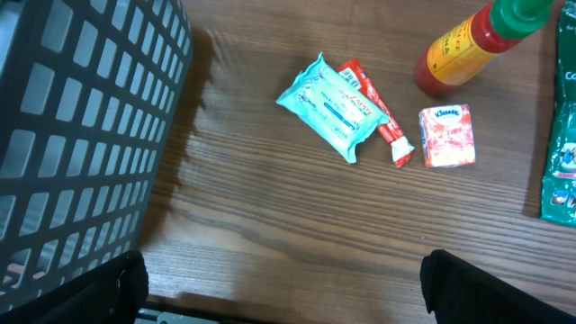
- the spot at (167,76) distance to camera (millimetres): 311
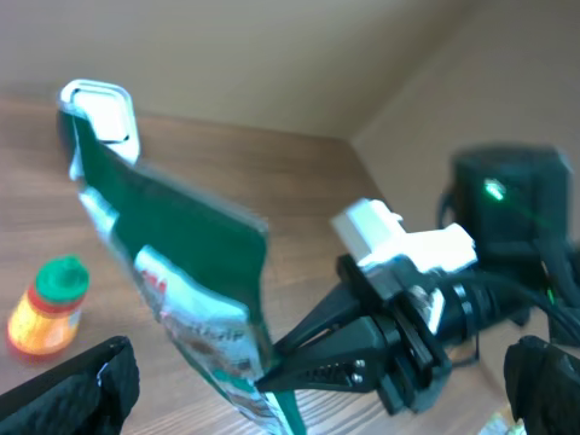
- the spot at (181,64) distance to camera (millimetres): 694
